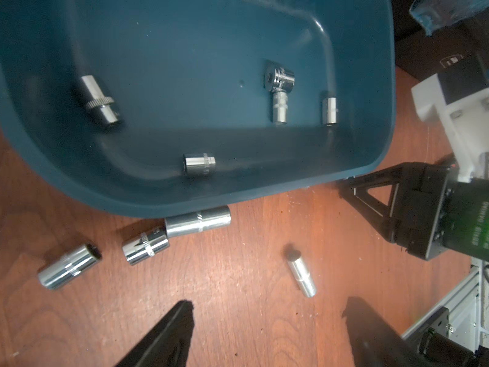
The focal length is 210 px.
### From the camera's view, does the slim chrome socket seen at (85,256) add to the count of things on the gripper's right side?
No

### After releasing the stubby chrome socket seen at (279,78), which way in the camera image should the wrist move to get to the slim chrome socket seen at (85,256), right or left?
Left

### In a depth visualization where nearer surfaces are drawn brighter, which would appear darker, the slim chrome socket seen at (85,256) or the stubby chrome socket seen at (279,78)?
The stubby chrome socket

